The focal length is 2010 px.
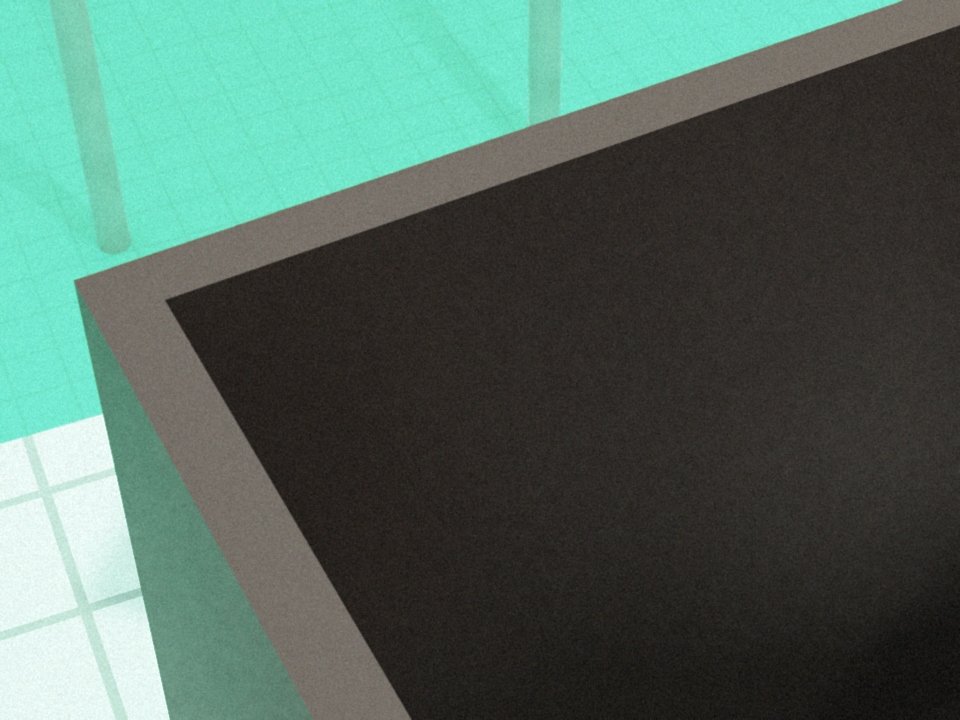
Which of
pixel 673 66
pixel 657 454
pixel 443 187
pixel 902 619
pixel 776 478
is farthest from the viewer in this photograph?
pixel 673 66

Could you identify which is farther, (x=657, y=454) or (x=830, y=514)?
(x=830, y=514)

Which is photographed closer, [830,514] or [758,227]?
[758,227]

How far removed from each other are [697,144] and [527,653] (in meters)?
0.121

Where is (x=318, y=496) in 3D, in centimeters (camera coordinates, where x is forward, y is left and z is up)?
(33.7, 2.7, -2.3)

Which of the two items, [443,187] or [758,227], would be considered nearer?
[443,187]

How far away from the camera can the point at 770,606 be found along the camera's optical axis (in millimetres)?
430

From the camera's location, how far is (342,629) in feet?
0.818

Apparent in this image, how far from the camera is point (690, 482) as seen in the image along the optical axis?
38.6 cm

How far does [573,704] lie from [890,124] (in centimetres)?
14.3

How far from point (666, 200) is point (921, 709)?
0.216m

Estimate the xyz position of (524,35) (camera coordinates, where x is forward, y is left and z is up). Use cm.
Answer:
(190.5, -4.2, 30.7)

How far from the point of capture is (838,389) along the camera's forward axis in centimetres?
38.9

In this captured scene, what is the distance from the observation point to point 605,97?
6.021 feet

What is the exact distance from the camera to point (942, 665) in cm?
48.6

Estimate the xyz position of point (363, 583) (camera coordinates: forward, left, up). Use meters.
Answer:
(0.358, 0.021, -0.040)

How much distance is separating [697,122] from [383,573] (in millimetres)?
99

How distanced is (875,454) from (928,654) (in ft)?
0.294

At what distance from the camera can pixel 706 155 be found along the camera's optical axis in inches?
12.88

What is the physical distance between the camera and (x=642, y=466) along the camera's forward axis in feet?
1.229

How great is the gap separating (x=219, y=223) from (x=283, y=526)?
1480 millimetres

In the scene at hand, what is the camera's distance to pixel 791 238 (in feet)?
1.154

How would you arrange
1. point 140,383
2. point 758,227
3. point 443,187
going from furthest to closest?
point 758,227 > point 443,187 > point 140,383
